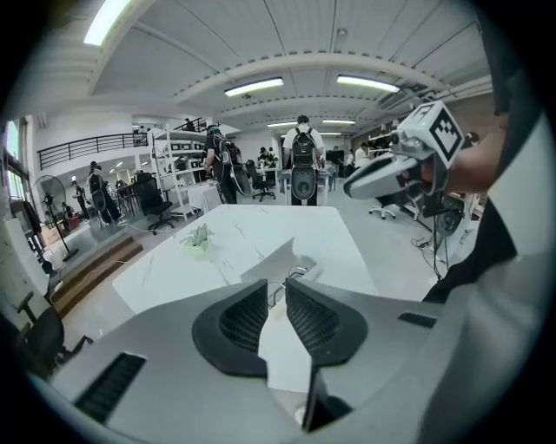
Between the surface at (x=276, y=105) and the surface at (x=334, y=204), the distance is 3.7 m.
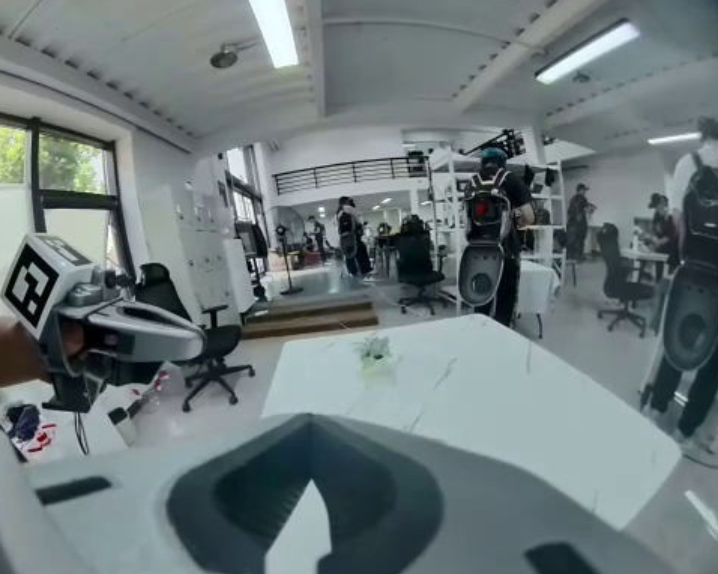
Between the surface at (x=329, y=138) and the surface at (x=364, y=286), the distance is 3.1 m.
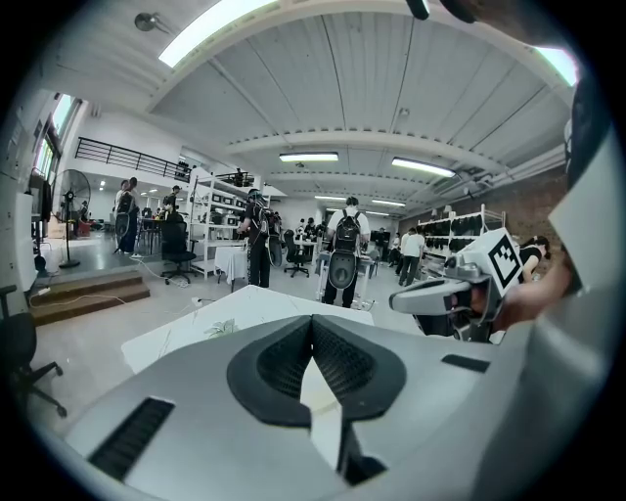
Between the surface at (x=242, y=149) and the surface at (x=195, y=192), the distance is 1.4 m.
